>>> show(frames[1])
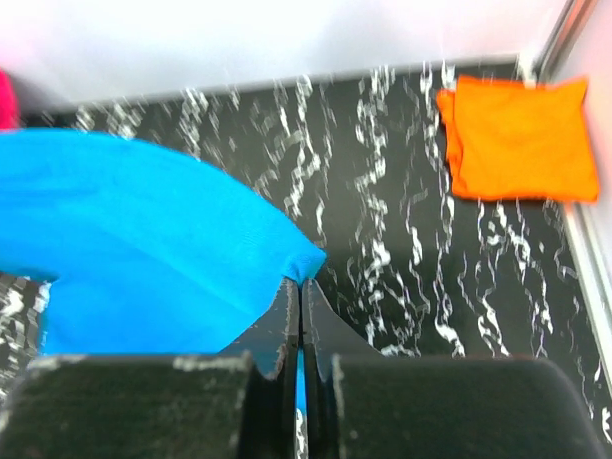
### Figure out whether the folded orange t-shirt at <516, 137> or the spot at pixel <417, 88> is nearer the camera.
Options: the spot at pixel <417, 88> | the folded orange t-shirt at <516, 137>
the folded orange t-shirt at <516, 137>

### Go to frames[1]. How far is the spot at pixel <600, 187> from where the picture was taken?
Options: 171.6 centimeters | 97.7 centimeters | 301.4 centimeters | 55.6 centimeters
55.6 centimeters

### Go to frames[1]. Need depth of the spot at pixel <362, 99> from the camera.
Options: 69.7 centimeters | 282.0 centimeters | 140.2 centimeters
69.7 centimeters

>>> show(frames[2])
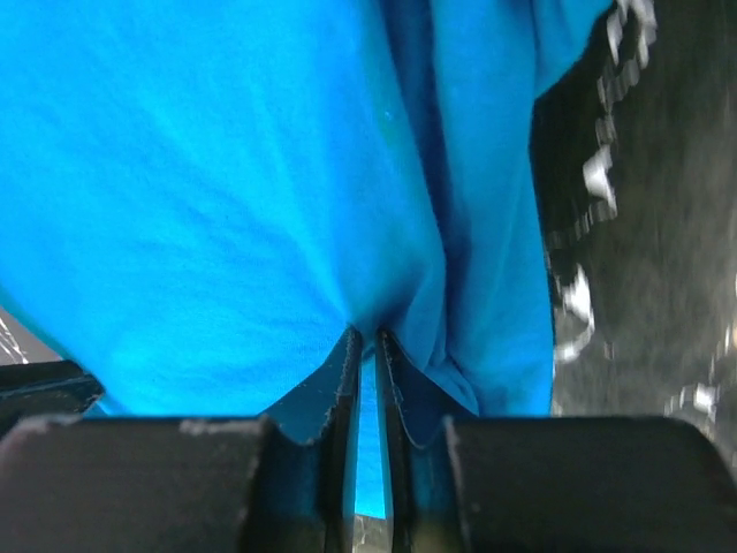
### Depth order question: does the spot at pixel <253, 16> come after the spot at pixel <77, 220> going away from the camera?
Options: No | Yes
No

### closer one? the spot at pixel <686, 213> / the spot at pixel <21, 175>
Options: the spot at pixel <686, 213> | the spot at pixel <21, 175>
the spot at pixel <686, 213>

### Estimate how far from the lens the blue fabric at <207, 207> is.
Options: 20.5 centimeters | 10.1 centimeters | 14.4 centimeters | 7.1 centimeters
14.4 centimeters

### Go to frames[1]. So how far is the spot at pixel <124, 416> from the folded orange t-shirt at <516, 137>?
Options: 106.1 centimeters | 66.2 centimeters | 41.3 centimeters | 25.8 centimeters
66.2 centimeters

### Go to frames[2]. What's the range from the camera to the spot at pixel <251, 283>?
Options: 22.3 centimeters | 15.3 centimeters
15.3 centimeters

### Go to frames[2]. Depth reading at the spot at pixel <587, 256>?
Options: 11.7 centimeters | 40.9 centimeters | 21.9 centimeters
11.7 centimeters

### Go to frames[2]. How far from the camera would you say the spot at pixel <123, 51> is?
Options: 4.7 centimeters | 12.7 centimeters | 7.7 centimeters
12.7 centimeters

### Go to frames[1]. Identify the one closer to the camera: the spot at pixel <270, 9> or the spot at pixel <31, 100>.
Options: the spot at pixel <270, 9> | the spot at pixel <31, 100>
the spot at pixel <270, 9>

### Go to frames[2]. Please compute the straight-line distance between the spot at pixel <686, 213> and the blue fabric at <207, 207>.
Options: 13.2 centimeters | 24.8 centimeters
13.2 centimeters

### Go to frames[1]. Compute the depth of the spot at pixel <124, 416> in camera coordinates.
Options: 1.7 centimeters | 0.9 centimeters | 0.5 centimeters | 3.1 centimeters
3.1 centimeters

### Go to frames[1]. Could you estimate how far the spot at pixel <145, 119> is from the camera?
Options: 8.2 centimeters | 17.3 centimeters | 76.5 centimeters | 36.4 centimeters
76.5 centimeters

